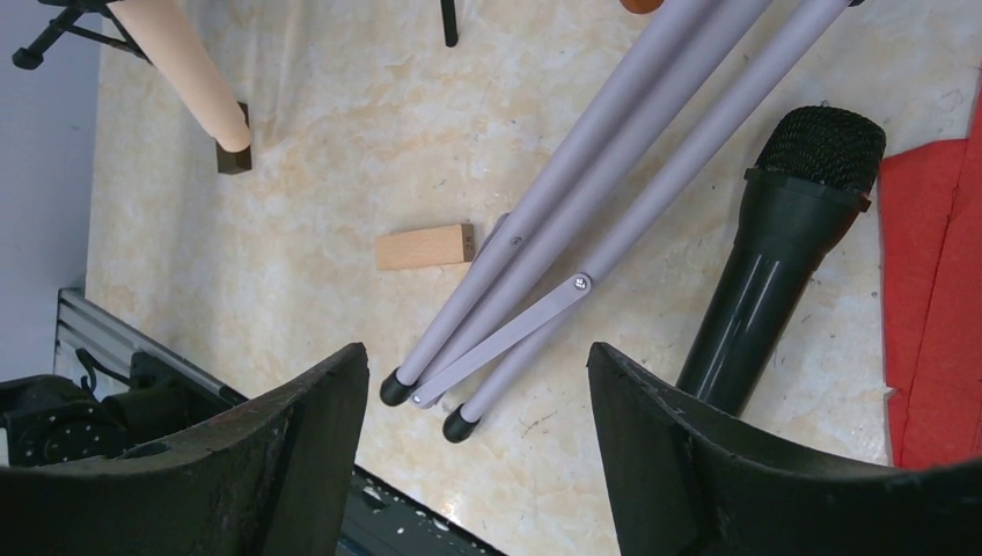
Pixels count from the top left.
Lining my fingers up with the black microphone at column 810, row 178 takes a sideways move of 13 cm right.
Moving straight along its axis, the tool tip reaches the level of the beige microphone at column 215, row 103 after 25 cm.
The lateral shift required before the jaws line up with the beige microphone at column 215, row 103 is 19 cm left.
